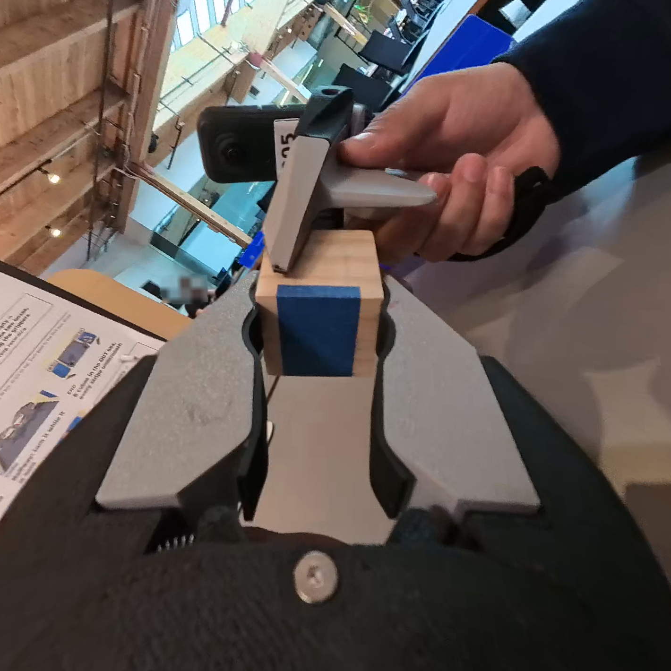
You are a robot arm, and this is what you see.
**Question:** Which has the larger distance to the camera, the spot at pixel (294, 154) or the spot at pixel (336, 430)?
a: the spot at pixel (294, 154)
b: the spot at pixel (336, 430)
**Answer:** b

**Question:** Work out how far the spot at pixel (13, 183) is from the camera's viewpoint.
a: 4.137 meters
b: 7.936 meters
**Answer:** a

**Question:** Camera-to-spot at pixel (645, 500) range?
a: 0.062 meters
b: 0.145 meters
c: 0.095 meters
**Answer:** b

